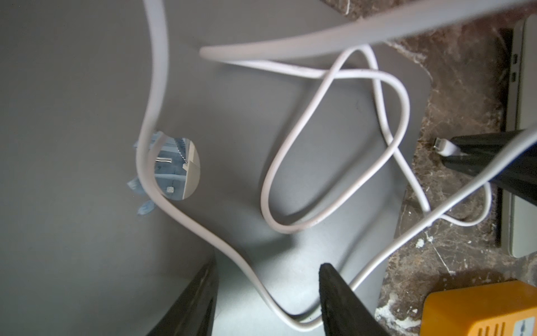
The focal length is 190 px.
fingertips nearer the dark grey laptop located at (87, 87) or the plug located at (445, 147): the dark grey laptop
